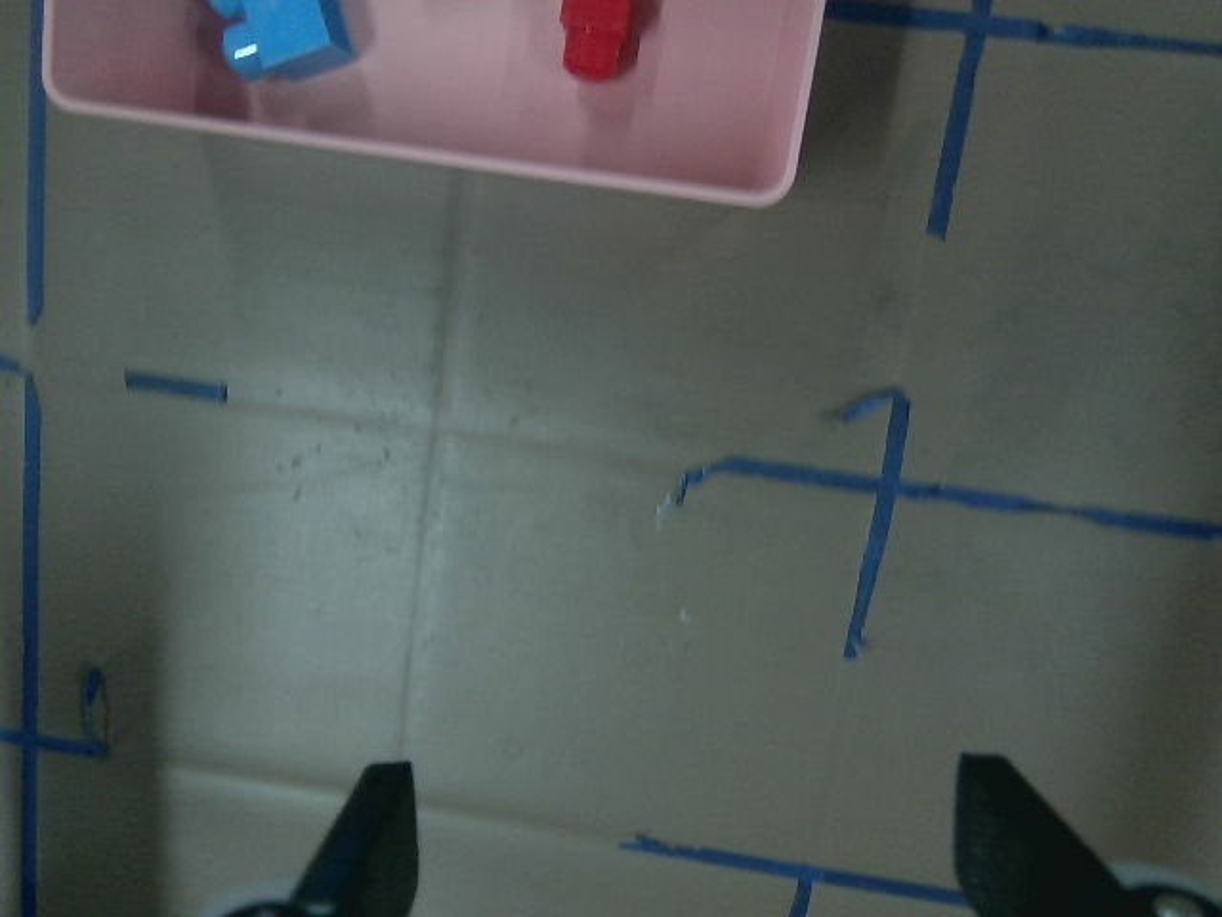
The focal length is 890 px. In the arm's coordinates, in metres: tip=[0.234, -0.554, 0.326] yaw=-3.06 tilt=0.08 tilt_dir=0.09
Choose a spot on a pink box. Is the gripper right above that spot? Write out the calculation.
Pink box: pixel (461, 85)
Going straight down, the gripper lands at: (688, 494)
Error right in the picture ~ -0.116 m
Error up in the picture ~ 0.217 m
Picture right, in the arm's axes = (cos(yaw), sin(yaw)) = (cos(-3.06), sin(-3.06)) = (-0.997, -0.082)
Picture up, in the arm's axes = (-sin(yaw), cos(yaw)) = (0.082, -0.997)
Move = error right * picture right + error up * picture up = -0.116 * (-0.997, -0.082) + 0.217 * (0.082, -0.997) = (0.133, -0.207) m
New position = tip + move = (0.234, -0.554) + (0.133, -0.207) = (0.367, -0.761) m
Length of the move = sqrt(0.133**2 + (-0.207)**2) = 0.246 m
Lined up (within 0.02 m)? 0.246 >= 0.02, so no
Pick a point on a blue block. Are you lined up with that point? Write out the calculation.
Blue block: pixel (294, 39)
Going straight down, the gripper lands at: (688, 494)
Error right in the picture ~ -0.188 m
Error up in the picture ~ 0.232 m
Picture right, in the arm's axes = (cos(yaw), sin(yaw)) = (cos(-3.06), sin(-3.06)) = (-0.997, -0.082)
Picture up, in the arm's axes = (-sin(yaw), cos(yaw)) = (0.082, -0.997)
Move = error right * picture right + error up * picture up = -0.188 * (-0.997, -0.082) + 0.232 * (0.082, -0.997) = (0.206, -0.216) m
New position = tip + move = (0.234, -0.554) + (0.206, -0.216) = (0.440, -0.770) m
Length of the move = sqrt(0.206**2 + (-0.216)**2) = 0.298 m
Lined up (within 0.02 m)? 0.298 >= 0.02, so no
